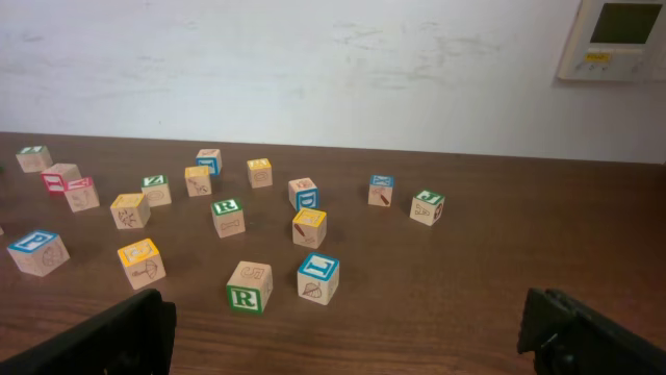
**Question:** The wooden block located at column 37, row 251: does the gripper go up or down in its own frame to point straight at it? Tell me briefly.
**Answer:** You'd move down.

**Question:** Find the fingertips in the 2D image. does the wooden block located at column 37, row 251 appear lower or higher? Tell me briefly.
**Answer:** In the 2D image, the wooden block located at column 37, row 251 appears higher than the fingertips.

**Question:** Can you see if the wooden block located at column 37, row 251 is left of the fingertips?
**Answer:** Yes

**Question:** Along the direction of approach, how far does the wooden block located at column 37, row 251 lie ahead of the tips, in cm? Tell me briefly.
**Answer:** Around 19.2 cm forward.

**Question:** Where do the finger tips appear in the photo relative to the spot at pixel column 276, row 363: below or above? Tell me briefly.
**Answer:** The finger tips appear above the spot at pixel column 276, row 363 in the photo.

